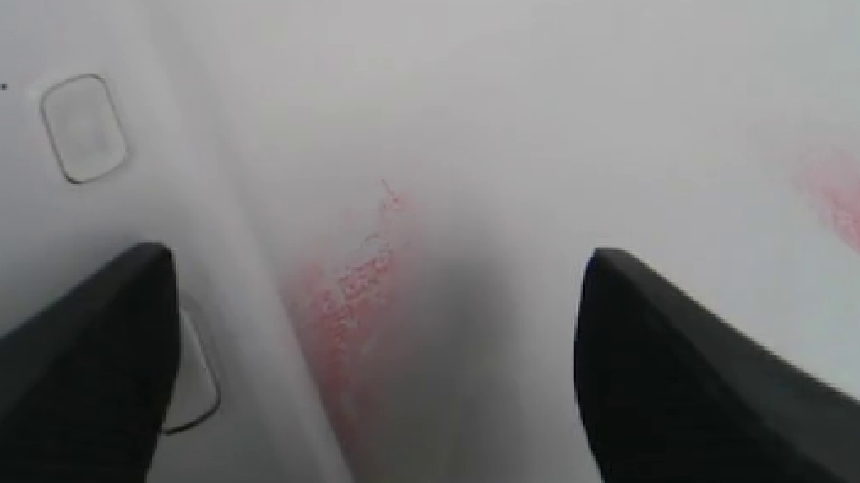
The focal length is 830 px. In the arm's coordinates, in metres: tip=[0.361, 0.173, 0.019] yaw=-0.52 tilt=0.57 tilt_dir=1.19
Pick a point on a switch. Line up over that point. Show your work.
Switch: pixel (88, 142)
Where the gripper would land: (387, 341)
Error right in the picture ≈ -0.049 m
Error up in the picture ≈ 0.033 m
Picture right, in the arm's axes = (cos(yaw), sin(yaw)) = (cos(-0.52), sin(-0.52)) = (0.868, -0.497)
Picture up, in the arm's axes = (-sin(yaw), cos(yaw)) = (0.497, 0.868)
Move = error right × picture right + error up × picture up = -0.049 × (0.868, -0.497) + 0.033 × (0.497, 0.868) = (-0.026, 0.053) m
Goal = tip + move = (0.361, 0.173) + (-0.026, 0.053) = (0.335, 0.226) m
Distance to move = √((-0.026)² + 0.053²) = 0.059 m
Lined up already (within 0.02 m)? 0.059 ≥ 0.02, so no
